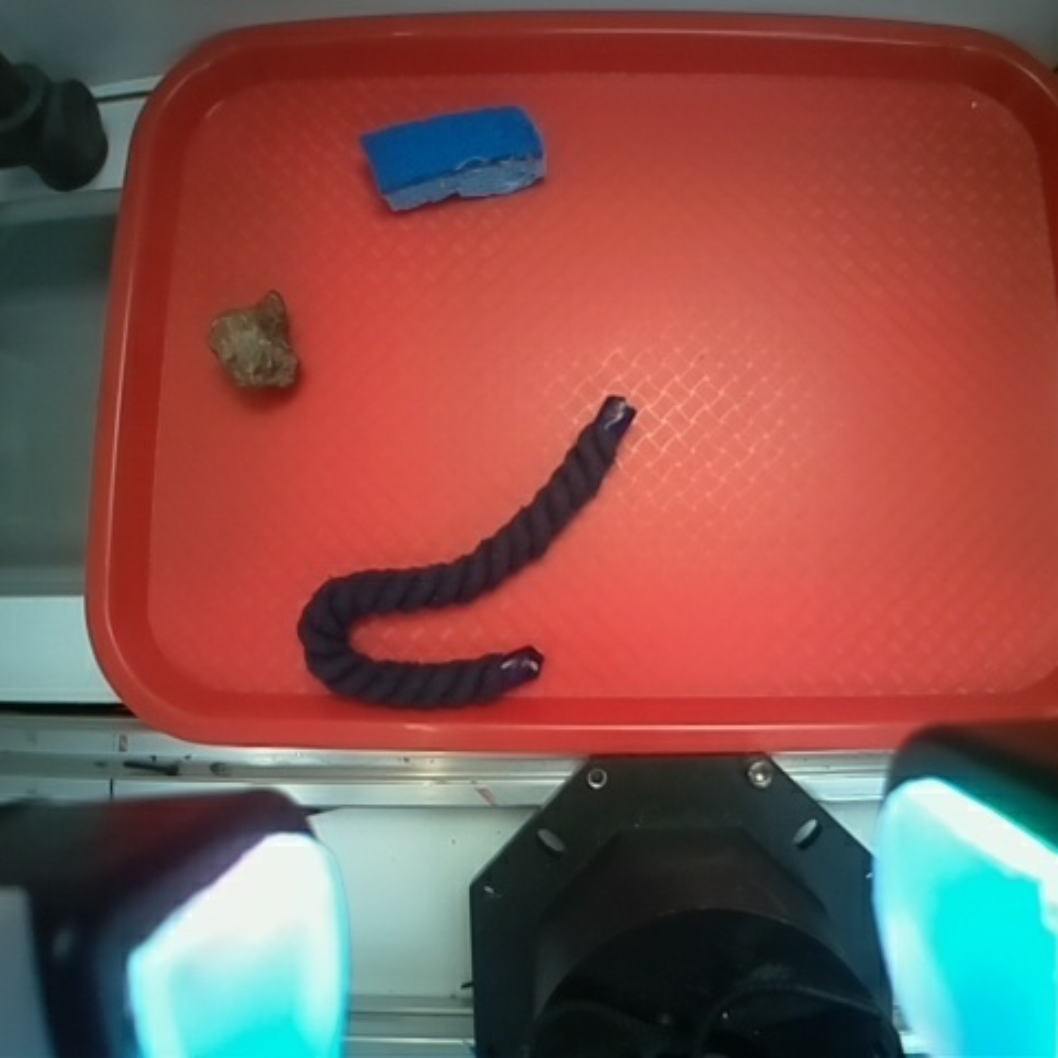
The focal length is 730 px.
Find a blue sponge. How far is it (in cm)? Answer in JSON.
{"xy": [481, 153], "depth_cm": 27.8}
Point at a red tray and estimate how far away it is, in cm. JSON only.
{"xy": [814, 236], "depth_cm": 29.6}
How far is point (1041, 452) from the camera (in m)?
0.290
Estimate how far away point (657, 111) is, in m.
0.300
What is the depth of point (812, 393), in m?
0.289
